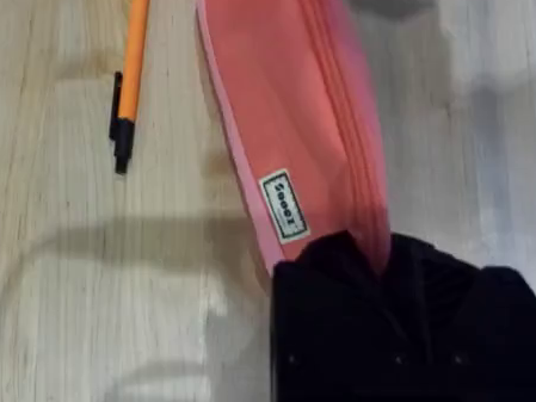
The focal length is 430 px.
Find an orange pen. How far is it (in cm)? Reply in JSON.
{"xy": [129, 79], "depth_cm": 26.6}
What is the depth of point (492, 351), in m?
0.12
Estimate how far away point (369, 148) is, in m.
0.18
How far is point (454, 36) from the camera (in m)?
0.30
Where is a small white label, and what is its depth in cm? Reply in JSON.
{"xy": [278, 192], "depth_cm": 21.3}
